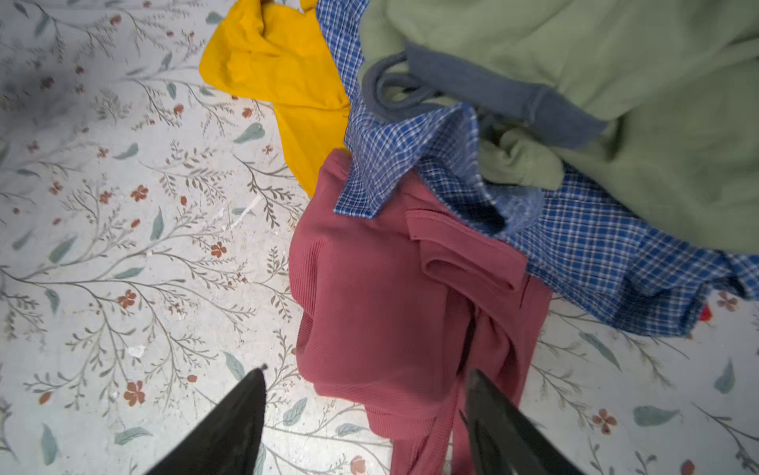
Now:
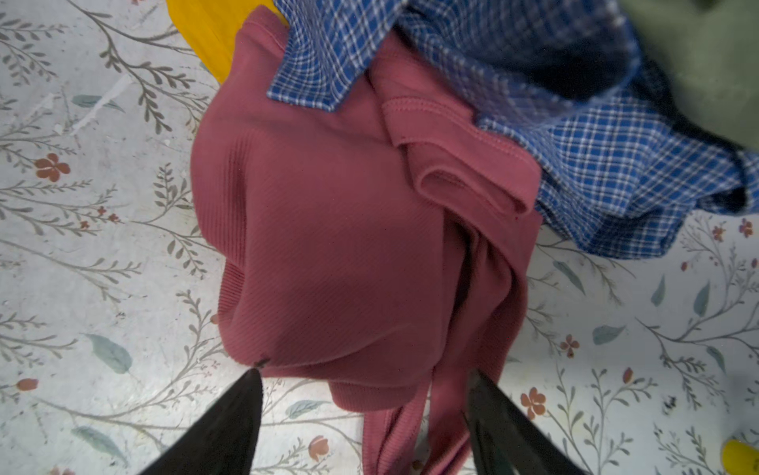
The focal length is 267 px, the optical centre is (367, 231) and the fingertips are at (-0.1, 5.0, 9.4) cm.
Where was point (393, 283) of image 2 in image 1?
[403, 337]
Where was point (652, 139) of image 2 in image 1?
[632, 232]
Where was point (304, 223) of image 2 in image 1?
[346, 292]
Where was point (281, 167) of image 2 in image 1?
[335, 258]
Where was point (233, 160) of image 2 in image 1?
[310, 252]
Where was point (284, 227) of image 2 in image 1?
[335, 294]
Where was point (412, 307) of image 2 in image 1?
[418, 356]
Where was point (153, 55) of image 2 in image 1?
[273, 182]
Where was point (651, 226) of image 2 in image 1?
[663, 306]
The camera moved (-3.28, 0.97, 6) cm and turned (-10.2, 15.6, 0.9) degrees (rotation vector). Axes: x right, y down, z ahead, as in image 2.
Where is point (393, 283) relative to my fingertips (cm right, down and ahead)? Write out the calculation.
Same point in image 1: (403, 337)
Lens distortion: small
With the camera's turn undone = (403, 337) rotated by (10.2, -15.6, -0.9) degrees = (331, 285)
Disparity in x = 331 - 393 = -62 px
Pixels from centre = 331 - 367 = -36 px
Depth = (focal length * move right - pixels from centre * move ahead) / disparity = (267 * (-3.28) - (-36) * 6) / (-62) = (-875.76 - (-216)) / (-62) = -659.76 / (-62) = 10.6 cm
Right of the camera ≈ 1.0 cm
Down from the camera ≈ 1.9 cm
From the fingertips = (right, down, depth) - fingertips = (1.0, 1.9, 10.6) - (-0.1, 5.0, 9.4) = (1.1, -3.1, 1.2) cm
Between the fingers? no
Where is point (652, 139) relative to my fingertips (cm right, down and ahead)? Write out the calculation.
Same point in image 1: (632, 232)
Lens distortion: small
With the camera's turn undone = (632, 232) rotated by (10.2, -15.6, -0.9) degrees = (518, 185)
Disparity in x = 518 - 652 = -134 px
Pixels from centre = 518 - 367 = 151 px
Depth = (focal length * move right - pixels from centre * move ahead) / disparity = (267 * (-3.28) - 151 * 6) / (-134) = (-875.76 - 906) / (-134) = -1781.76 / (-134) = 13.3 cm
Right of the camera ≈ 14.3 cm
Down from the camera ≈ -4.3 cm
From the fingertips = (right, down, depth) - fingertips = (14.3, -4.3, 13.3) - (-0.1, 5.0, 9.4) = (14.4, -9.3, 3.9) cm
Between the fingers? no
